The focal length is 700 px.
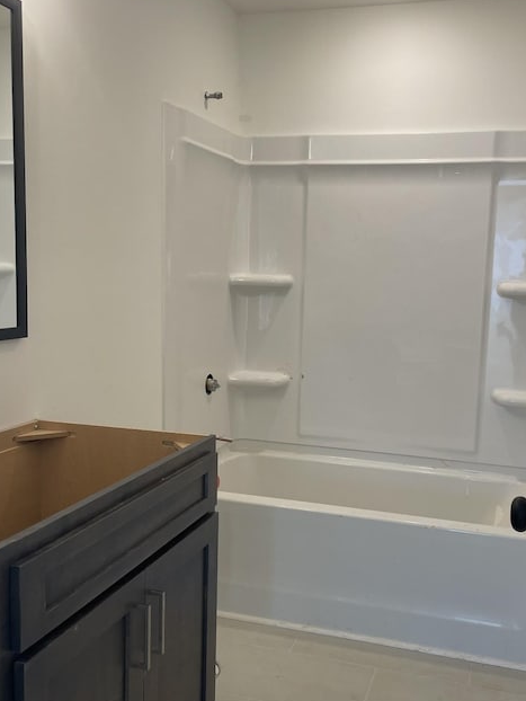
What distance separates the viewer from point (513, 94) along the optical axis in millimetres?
3077

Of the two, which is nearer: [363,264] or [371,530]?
[371,530]

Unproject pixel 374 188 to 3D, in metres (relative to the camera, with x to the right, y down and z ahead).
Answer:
(0.53, -0.77, 3.31)

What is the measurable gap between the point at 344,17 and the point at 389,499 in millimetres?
2263

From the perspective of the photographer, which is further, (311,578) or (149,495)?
(311,578)

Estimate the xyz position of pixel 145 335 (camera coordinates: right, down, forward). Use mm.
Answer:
(-438, -57, 2649)

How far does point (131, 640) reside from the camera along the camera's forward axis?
1479 mm

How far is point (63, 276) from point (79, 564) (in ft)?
3.58

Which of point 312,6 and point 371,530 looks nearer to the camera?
point 371,530

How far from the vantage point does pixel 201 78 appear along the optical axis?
3.01m

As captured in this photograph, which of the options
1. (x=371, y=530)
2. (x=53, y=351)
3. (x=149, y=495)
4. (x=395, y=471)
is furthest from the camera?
(x=395, y=471)

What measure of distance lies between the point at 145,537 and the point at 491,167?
7.81ft

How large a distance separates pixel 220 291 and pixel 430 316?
1002mm

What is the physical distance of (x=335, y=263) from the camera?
340 centimetres

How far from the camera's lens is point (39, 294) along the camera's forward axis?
2.06 meters

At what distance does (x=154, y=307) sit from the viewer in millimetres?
2702

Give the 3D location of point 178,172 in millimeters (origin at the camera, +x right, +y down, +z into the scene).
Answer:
(-334, -704, 2806)

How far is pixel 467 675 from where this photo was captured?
238 cm

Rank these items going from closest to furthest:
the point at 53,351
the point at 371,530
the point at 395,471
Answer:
1. the point at 53,351
2. the point at 371,530
3. the point at 395,471

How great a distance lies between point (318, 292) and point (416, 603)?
154 cm

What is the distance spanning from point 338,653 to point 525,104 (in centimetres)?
242

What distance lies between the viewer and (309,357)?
3485mm

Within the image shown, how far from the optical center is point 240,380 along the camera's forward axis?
347cm
